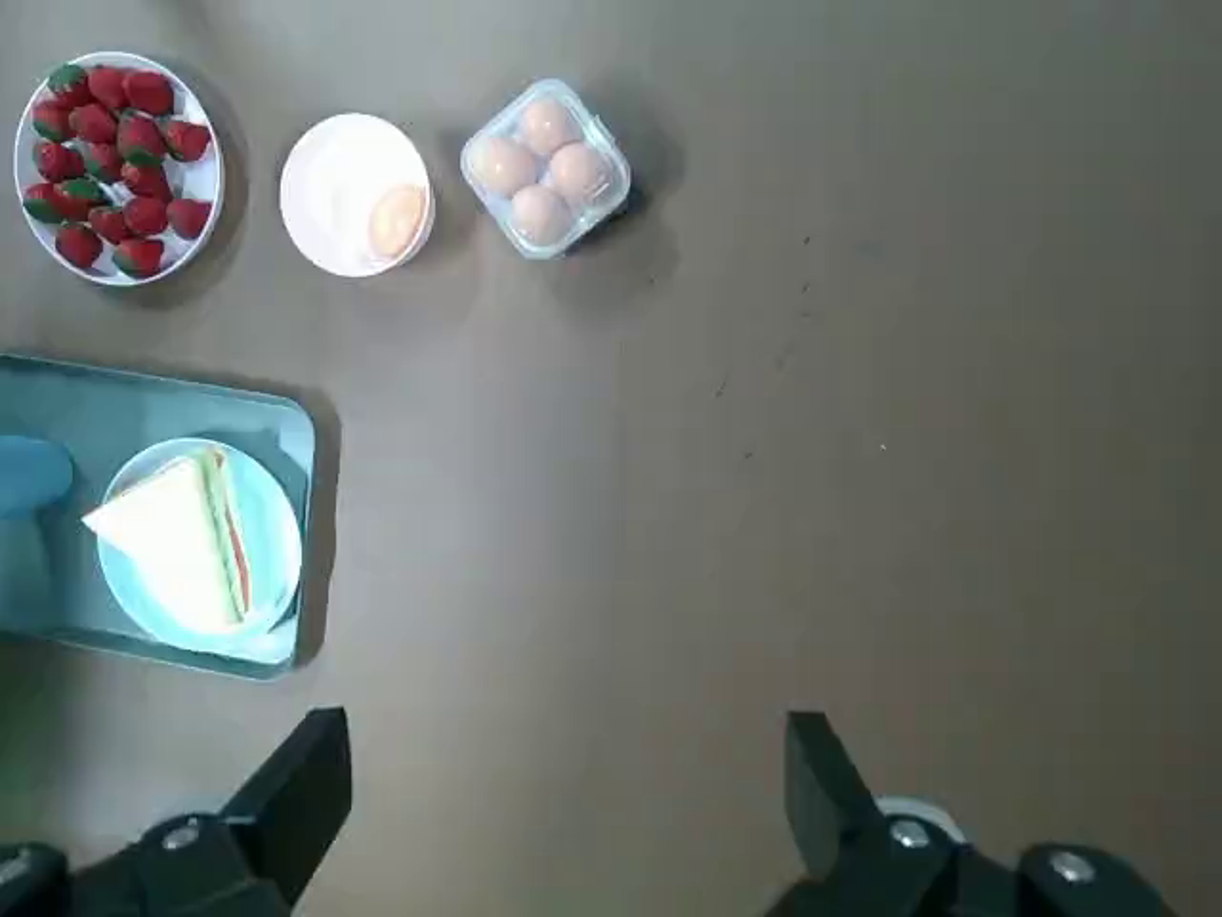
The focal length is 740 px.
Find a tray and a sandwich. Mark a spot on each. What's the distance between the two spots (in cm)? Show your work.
Tray: at (104, 415), depth ≈ 63.7 cm
Sandwich: at (176, 526), depth ≈ 57.5 cm
Gap across the image ≈ 13.5 cm
Depth gap = 63.7 - 57.5 = 6.2 cm
Total distance = √(gap across the image² + depth gap²) = √(13.5² + 6.2²) = 14.9 cm
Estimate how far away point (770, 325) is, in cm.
57.0
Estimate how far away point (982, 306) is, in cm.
55.1
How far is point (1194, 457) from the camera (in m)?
0.545
